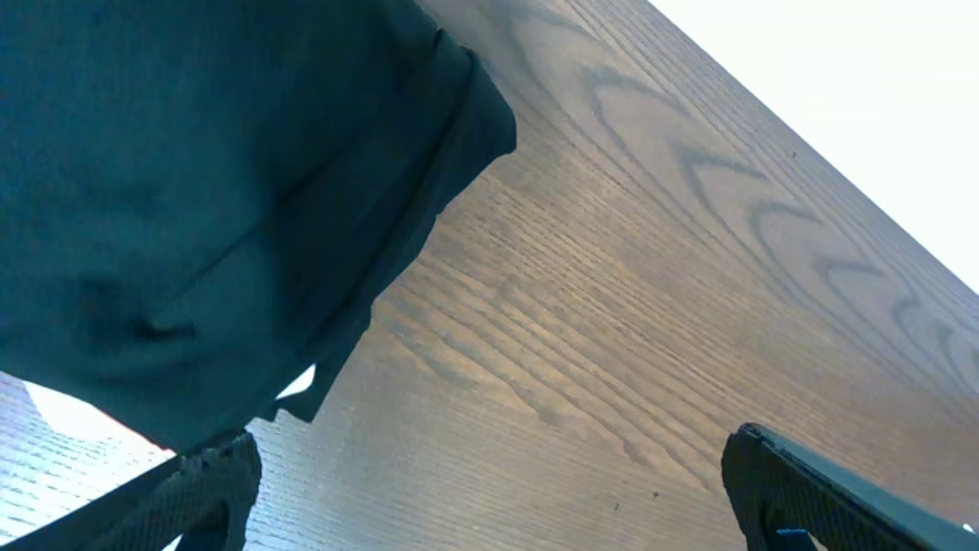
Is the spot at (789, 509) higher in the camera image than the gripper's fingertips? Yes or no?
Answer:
No.
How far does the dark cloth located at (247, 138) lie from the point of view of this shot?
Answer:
19.6 centimetres.
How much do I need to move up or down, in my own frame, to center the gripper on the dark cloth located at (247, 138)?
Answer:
Up by 3.5 centimetres.
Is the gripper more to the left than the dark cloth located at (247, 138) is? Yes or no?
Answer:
No.
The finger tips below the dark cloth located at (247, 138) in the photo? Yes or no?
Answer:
Yes.
